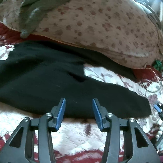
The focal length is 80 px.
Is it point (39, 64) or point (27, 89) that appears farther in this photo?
point (39, 64)

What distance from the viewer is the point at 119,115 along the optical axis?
178 mm

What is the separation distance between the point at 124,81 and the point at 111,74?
86 millimetres

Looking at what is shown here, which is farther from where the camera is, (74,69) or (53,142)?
(74,69)

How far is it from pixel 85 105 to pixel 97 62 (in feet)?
0.67

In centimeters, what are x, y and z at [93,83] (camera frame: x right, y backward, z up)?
(3.5, -21.5, -0.5)

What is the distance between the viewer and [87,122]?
0.16 m

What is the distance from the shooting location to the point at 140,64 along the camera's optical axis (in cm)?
44.9

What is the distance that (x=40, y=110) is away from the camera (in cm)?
12.7

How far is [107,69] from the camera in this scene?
31.5 cm

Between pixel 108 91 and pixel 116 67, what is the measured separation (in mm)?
204

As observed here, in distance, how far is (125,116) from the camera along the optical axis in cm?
18.3

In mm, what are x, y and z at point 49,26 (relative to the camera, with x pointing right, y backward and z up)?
(-163, -294, 282)

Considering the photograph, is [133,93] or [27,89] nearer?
[27,89]

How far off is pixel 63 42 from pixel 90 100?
31.8 centimetres

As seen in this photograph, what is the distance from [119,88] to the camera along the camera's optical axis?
23.1 centimetres

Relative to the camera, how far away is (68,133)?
0.427 feet
